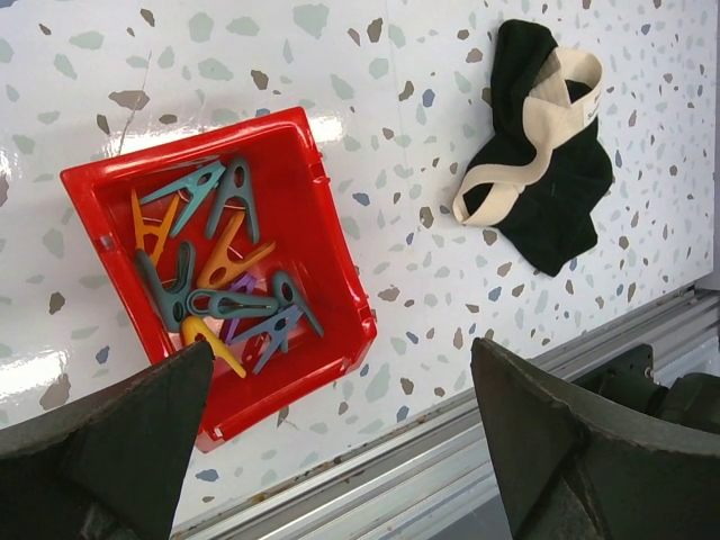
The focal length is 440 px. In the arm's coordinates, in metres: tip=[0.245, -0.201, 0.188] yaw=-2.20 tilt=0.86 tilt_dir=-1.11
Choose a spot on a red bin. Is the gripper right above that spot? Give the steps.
Red bin: at (338, 259)
Going straight down, the gripper lands at: (235, 287)
Gap right in the image ≈ 0.044 m
Gap up in the image ≈ 0.021 m
Image right, in the arm's axes = (cos(yaw), sin(yaw)) = (cos(-2.20), sin(-2.20)) = (-0.589, -0.808)
Image up, in the arm's axes = (-sin(yaw), cos(yaw)) = (0.808, -0.589)
Move = gap right × image right + gap up × image up = 0.044 × (-0.589, -0.808) + 0.021 × (0.808, -0.589) = (-0.009, -0.048) m
New position = tip + move = (0.245, -0.201) + (-0.009, -0.048) = (0.236, -0.249) m
Distance to move = √((-0.009)² + (-0.048)²) = 0.049 m
Lined up (within 0.02 m)? 0.049 ≥ 0.02, so no
